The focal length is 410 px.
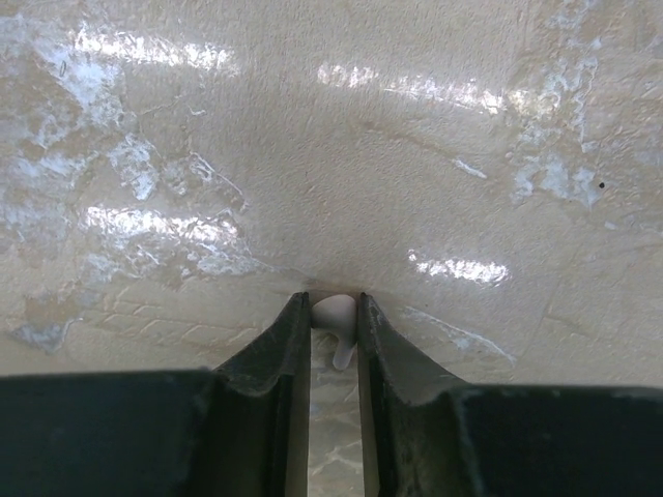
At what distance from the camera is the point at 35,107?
0.135 m

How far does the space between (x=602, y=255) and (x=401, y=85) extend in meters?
0.092

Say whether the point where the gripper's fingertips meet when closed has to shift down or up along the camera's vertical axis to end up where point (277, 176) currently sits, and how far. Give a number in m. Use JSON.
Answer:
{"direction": "up", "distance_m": 0.045}

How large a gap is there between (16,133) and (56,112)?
0.017 meters

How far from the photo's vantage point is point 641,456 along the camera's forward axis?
3.0 centimetres

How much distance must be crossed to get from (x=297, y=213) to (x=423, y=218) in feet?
0.143

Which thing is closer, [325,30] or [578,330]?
[325,30]

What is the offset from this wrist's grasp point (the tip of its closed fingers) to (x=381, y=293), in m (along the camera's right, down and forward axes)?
(0.017, -0.004, 0.001)

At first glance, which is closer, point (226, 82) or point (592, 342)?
point (226, 82)

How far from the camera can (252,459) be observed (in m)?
0.058

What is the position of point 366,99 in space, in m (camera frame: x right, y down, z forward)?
(0.009, -0.050, 0.131)

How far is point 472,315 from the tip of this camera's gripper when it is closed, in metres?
0.051

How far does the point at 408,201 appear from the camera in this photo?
0.140m

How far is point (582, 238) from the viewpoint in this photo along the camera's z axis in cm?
14.2

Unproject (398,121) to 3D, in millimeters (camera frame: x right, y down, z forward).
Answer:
(19, -43, 133)

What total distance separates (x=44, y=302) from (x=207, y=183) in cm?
8.3

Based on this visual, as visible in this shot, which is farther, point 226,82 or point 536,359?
point 536,359

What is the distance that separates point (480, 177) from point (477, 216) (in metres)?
0.014

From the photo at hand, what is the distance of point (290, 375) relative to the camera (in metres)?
0.082

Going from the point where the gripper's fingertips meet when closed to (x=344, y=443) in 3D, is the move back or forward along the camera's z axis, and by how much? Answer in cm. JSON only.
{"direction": "forward", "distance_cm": 2.2}

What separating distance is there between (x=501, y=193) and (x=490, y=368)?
0.223ft

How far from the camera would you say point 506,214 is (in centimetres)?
14.0

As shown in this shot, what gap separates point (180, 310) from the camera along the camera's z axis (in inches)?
6.13

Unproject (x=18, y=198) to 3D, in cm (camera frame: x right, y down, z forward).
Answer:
(-11.6, -2.0, 14.5)

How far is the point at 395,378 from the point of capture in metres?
0.074
